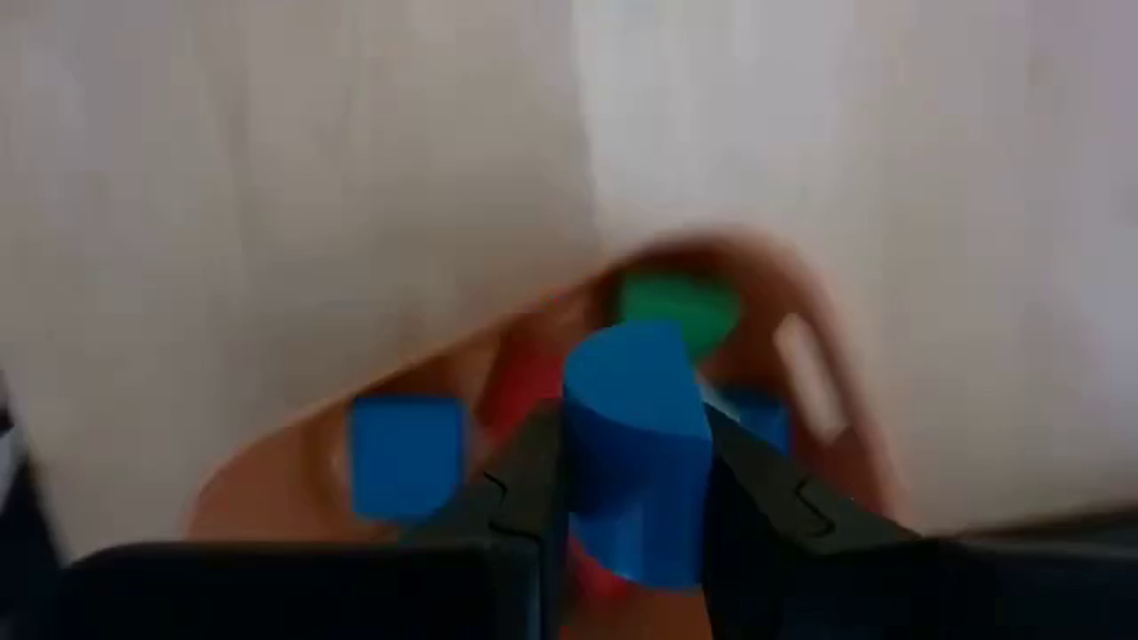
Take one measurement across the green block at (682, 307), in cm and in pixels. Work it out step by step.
True span: about 3.4 cm
Endpoints: (625, 276), (727, 332)
Apparent span = sqrt((727 - 625)^2 + (332 - 276)^2) = 116 px
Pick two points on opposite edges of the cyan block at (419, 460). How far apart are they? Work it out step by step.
True span: about 3.0 cm
Endpoints: (351, 460), (464, 460)
Apparent span = 464 - 351 = 113 px
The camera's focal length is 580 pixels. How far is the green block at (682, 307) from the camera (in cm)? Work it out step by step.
Distance = focal length * true span / apparent span = 580 * 3.4 / 116 = 17.0 cm
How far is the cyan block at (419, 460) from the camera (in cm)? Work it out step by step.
Distance = focal length * true span / apparent span = 580 * 3.0 / 113 = 15.4 cm
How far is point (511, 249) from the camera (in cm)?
17.7
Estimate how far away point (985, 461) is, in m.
0.20
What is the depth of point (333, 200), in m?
0.17
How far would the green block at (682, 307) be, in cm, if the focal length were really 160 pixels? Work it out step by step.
Distance = focal length * true span / apparent span = 160 * 3.4 / 116 = 4.7 cm
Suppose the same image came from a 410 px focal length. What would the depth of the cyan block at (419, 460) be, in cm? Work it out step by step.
Distance = focal length * true span / apparent span = 410 * 3.0 / 113 = 10.9 cm
